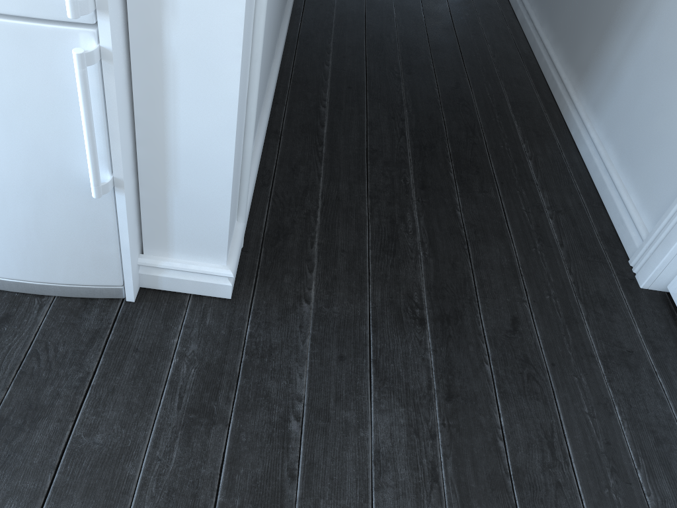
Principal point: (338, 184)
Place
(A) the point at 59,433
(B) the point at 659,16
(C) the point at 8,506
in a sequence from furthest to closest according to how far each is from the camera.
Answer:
(B) the point at 659,16 > (A) the point at 59,433 > (C) the point at 8,506

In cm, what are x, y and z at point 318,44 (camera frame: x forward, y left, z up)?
(288, 10, 69)

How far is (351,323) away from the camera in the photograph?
5.47ft

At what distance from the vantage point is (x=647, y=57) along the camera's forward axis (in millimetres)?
2192

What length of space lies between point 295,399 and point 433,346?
1.42 ft

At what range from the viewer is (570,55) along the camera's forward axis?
2831 millimetres

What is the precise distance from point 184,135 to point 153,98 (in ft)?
0.36

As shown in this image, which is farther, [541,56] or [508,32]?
[508,32]

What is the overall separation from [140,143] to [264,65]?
706mm

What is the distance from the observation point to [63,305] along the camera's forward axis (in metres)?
1.55

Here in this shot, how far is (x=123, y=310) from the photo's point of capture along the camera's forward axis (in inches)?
61.7

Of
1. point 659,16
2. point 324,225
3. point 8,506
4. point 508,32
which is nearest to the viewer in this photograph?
point 8,506

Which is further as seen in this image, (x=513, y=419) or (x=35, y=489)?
(x=513, y=419)

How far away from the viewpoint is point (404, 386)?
1543 mm

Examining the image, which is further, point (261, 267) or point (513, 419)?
point (261, 267)

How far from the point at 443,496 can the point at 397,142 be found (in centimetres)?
136

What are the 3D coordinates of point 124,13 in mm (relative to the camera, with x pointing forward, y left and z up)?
(1133, 416, 333)

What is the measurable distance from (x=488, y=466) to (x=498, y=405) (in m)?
0.18

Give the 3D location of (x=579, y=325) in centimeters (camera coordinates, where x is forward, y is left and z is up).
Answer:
(181, -75, -44)

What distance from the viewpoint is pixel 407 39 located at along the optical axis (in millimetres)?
3091

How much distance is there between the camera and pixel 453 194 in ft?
7.16

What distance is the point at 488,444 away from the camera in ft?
4.80

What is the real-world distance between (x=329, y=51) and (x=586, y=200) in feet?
4.48
